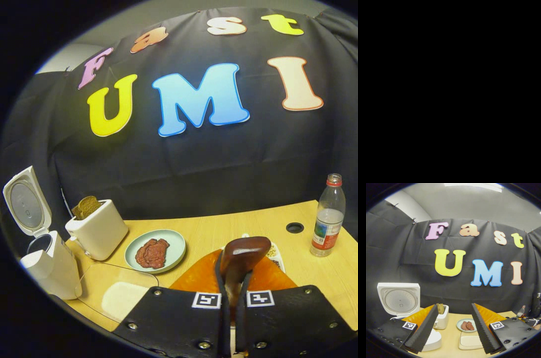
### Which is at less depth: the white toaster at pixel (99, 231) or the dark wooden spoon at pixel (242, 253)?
the dark wooden spoon

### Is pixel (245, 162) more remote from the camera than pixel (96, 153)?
no

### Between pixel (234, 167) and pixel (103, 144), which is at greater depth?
pixel (103, 144)

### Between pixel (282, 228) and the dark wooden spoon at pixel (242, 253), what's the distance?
39.9 centimetres

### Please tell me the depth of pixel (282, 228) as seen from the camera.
36.3 centimetres

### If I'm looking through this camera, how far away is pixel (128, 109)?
61.9 centimetres

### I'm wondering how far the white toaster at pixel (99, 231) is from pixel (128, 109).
54.5 centimetres

